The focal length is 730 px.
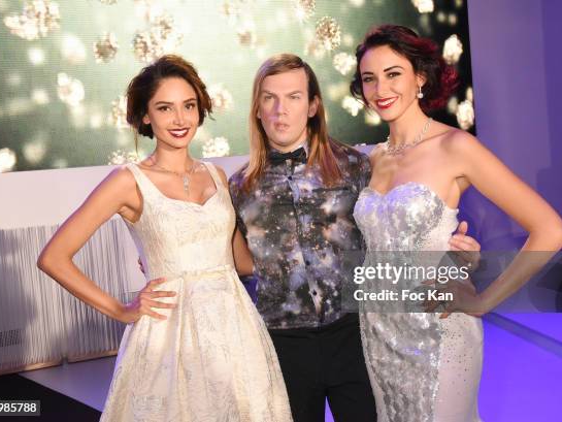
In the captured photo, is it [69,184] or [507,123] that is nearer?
[69,184]

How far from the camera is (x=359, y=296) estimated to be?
93.3 inches

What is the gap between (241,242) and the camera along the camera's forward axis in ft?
8.38

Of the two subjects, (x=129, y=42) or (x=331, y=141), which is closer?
(x=331, y=141)

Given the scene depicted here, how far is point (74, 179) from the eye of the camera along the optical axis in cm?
523

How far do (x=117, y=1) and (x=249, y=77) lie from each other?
118cm

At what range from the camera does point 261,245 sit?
240 centimetres

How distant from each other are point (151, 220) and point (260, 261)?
1.26 feet

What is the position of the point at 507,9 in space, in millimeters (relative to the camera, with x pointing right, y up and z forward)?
(2006, 1778, 6404)

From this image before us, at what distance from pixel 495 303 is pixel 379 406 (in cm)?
49

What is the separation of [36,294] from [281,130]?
3.25 metres

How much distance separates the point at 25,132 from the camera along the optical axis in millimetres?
5341

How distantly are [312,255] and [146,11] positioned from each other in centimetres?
383

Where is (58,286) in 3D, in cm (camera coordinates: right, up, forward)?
(-156, -53, 510)

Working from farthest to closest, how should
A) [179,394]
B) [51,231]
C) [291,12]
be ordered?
[291,12] > [51,231] > [179,394]

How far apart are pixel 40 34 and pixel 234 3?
1518mm

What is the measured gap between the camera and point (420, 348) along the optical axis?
2.24m

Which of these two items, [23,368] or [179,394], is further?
[23,368]

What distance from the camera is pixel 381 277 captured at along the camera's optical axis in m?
2.28

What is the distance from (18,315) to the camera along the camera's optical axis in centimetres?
501

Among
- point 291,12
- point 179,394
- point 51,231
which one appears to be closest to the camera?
point 179,394

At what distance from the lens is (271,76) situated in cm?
245

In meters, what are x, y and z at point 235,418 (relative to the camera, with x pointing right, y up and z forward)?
(-0.14, -0.63, 2.21)
